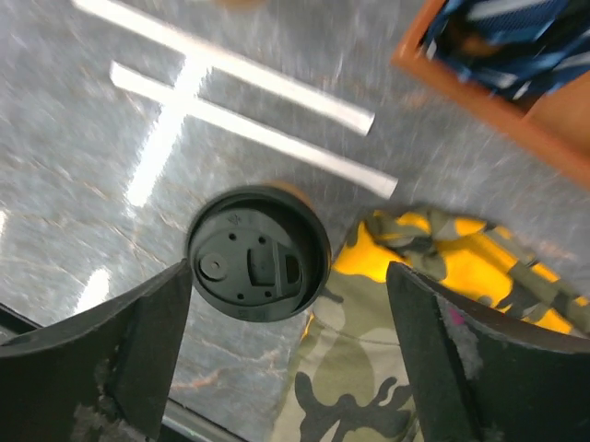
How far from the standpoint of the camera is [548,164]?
0.879 feet

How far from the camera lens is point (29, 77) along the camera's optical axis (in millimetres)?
292

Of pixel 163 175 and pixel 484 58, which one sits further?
pixel 163 175

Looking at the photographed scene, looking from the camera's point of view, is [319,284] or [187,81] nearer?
[319,284]

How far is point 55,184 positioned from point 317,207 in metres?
0.233

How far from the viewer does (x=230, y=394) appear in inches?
14.47

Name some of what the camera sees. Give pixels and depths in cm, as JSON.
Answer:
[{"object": "lidded tan paper cup", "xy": [259, 267], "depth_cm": 20.6}, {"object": "crumpled yellow-green camouflage cloth", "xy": [370, 359], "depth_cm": 30.1}]

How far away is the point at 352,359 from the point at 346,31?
258 millimetres

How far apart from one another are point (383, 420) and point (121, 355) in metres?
0.290

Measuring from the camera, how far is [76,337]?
75 millimetres

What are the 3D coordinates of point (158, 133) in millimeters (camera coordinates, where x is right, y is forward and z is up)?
(-111, 295, 72)

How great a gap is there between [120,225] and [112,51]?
0.144 metres

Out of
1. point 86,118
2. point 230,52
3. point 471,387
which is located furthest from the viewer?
point 86,118

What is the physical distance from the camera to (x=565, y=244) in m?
0.289

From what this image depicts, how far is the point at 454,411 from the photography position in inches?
3.52

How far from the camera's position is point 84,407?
7.3cm

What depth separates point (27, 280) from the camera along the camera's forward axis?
351 mm

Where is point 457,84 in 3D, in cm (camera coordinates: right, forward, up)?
(10.2, 22.1, 8.5)
